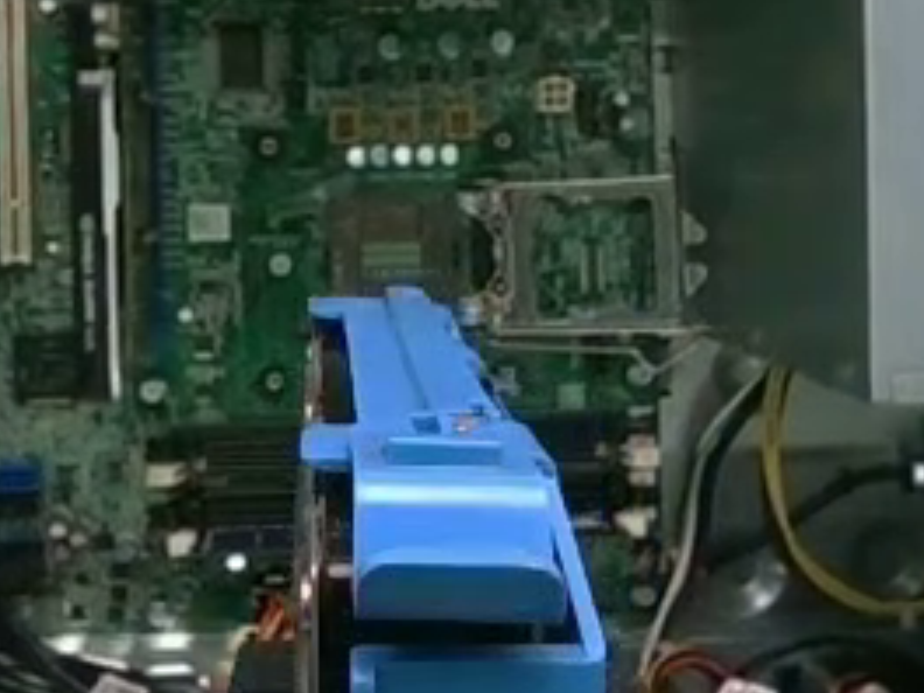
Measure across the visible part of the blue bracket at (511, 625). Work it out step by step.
Physical span: about 2.0 cm
Edges: (358, 640), (595, 618)
Span in pixels = sqrt((595 - 358)^2 + (640 - 618)^2) = 238 px
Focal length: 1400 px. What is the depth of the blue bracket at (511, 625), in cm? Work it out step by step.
Distance = focal length * physical span / span in pixels = 1400 * 2.0 / 238 = 11.8 cm
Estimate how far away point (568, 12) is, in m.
0.446
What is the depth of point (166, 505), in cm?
43.5
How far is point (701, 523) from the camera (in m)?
0.450
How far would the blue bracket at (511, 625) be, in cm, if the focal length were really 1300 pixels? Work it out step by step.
Distance = focal length * physical span / span in pixels = 1300 * 2.0 / 238 = 10.9 cm
